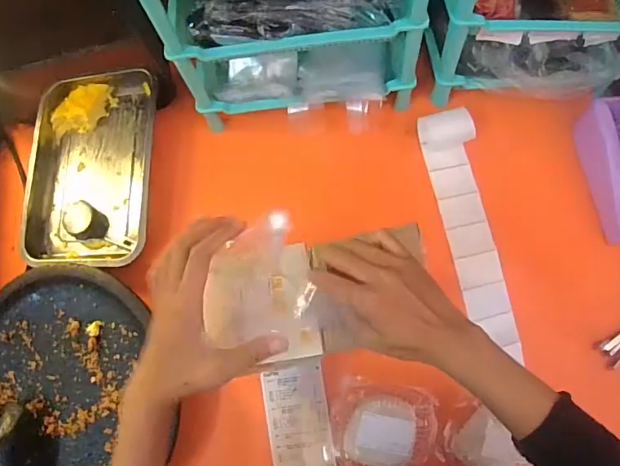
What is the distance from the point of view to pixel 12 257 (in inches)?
26.81

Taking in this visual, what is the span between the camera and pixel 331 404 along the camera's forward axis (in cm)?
59.3

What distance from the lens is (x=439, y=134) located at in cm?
67.4

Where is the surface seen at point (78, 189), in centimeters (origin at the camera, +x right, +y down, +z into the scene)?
(-36.0, -6.6, 72.3)

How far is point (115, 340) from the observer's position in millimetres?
613

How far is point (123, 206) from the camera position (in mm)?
708

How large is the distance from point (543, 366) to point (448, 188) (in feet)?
0.930

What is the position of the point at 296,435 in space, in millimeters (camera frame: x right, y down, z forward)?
(-17, 257, 600)

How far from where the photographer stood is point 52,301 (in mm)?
631

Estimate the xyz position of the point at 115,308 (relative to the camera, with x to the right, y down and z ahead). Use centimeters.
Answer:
(-25.6, 10.0, 62.1)

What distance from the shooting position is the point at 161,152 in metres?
0.757

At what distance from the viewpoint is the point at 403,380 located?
0.573 metres

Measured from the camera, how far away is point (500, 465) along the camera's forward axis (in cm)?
50.9
